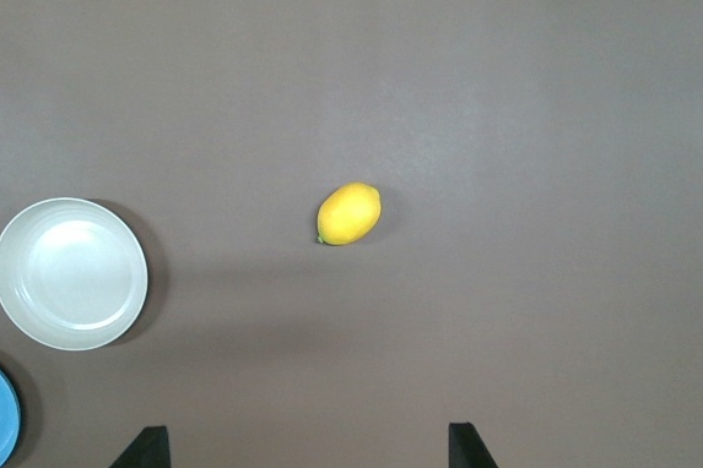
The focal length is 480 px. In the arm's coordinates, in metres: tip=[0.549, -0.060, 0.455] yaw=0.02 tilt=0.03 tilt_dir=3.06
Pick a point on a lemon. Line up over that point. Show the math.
Lemon: at (347, 216)
Spot straight below the gripper: (339, 264)
Gap right in the picture ≈ 0.011 m
Gap up in the picture ≈ 0.064 m
Picture right, in the arm's axes = (cos(yaw), sin(yaw)) = (cos(0.02), sin(0.02)) = (1.000, 0.020)
Picture up, in the arm's axes = (-sin(yaw), cos(yaw)) = (-0.020, 1.000)
Move = gap right × picture right + gap up × picture up = 0.011 × (1.000, 0.020) + 0.064 × (-0.020, 1.000) = (0.010, 0.064) m
Target = tip + move = (0.549, -0.060) + (0.010, 0.064) = (0.559, 0.004) m
Length of the move = √(0.010² + 0.064²) = 0.065 m
Lined up before moving (within 0.02 m)? 0.065 ≥ 0.02, so no
